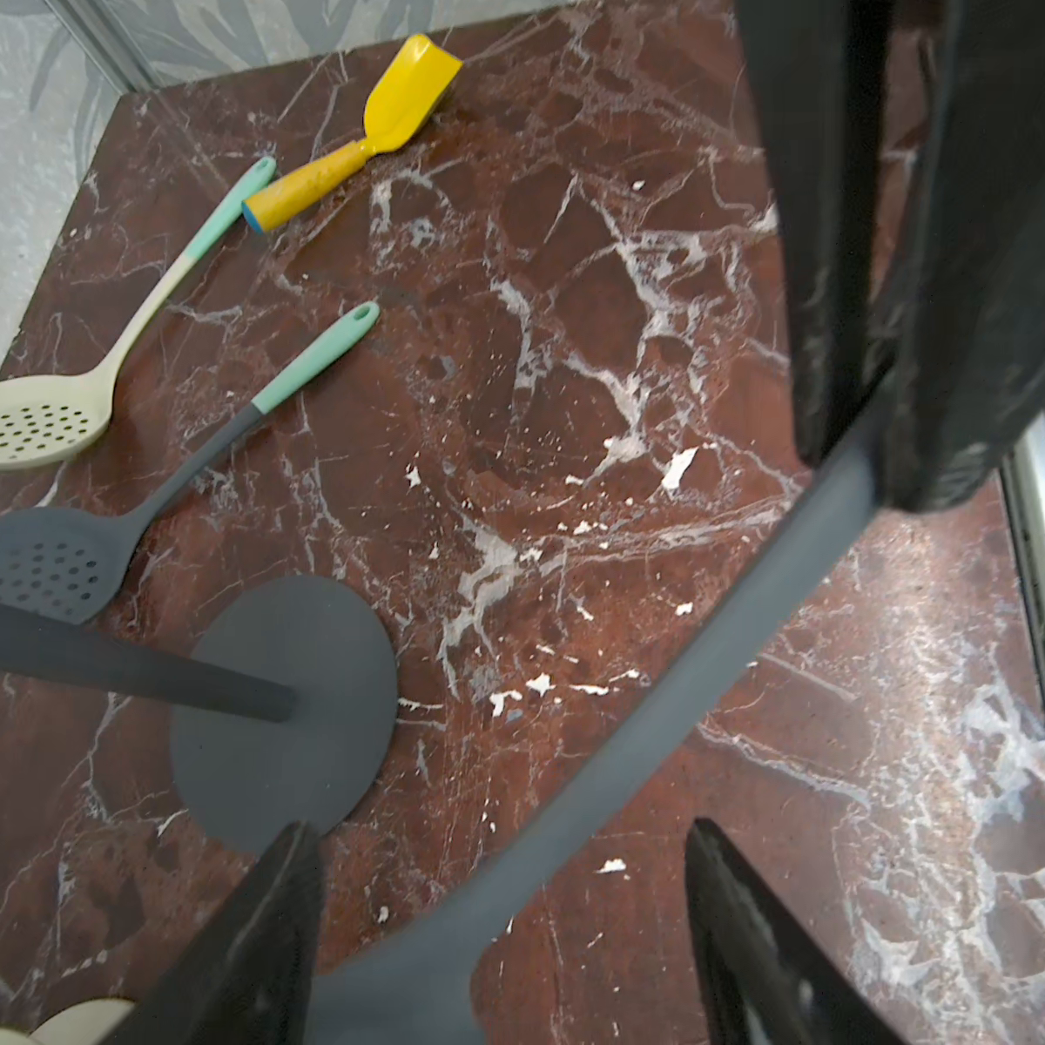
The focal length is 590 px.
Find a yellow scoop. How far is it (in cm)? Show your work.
Pixel: (421, 70)
Endpoints: (264, 232), (445, 52)
Apparent size = sqrt((445 - 264)^2 + (232 - 52)^2) = 255 px
Real size ≈ 19.7 cm
Depth = focal length * real size / apparent size = 590 * 19.7 / 255 = 45.6 cm
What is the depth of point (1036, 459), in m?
0.284
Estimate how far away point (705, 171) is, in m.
0.394
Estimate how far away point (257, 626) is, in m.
0.349
